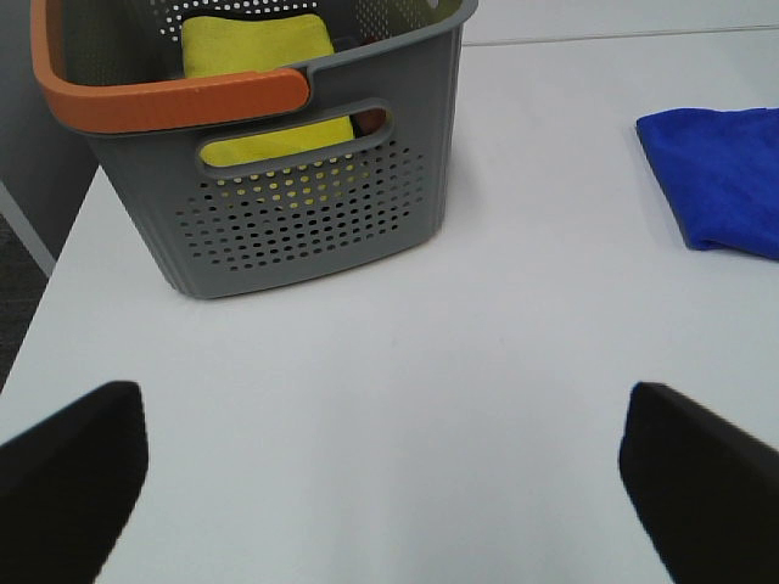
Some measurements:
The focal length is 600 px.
| the towel located at [712, 158] lateral side | right |
| fingertip plane to the towel located at [712, 158] | 36 cm |
